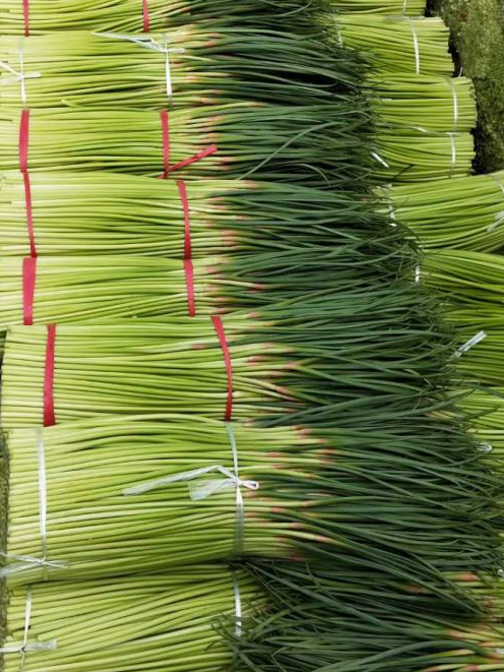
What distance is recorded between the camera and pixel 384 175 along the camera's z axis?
2991mm

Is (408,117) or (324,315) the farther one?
(408,117)

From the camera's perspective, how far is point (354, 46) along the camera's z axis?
3.17 metres

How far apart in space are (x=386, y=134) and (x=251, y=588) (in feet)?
5.10

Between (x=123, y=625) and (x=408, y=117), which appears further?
(x=408, y=117)

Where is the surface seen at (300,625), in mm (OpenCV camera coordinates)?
(96, 575, 1982)

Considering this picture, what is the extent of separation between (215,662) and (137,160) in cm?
135

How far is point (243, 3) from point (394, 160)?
650 mm

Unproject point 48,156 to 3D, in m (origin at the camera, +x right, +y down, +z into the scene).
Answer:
(-0.54, -0.47, 2.68)

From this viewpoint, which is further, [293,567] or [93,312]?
[93,312]

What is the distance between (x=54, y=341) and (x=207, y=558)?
1.96ft

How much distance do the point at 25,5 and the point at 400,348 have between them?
158cm

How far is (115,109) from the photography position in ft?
9.29

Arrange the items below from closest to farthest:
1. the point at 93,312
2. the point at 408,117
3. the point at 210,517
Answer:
the point at 210,517 → the point at 93,312 → the point at 408,117

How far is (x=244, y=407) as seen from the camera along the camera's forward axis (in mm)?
2231

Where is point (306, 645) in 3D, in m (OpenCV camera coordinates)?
(0.10, 0.59, 1.91)

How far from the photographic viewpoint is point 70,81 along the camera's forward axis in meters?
2.83

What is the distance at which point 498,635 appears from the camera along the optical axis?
200cm

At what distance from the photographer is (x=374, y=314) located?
2359 mm

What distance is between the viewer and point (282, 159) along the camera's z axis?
2719 millimetres

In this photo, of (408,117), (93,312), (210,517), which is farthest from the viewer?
(408,117)

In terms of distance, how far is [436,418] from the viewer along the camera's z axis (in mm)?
2217

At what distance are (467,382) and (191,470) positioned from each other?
728 mm
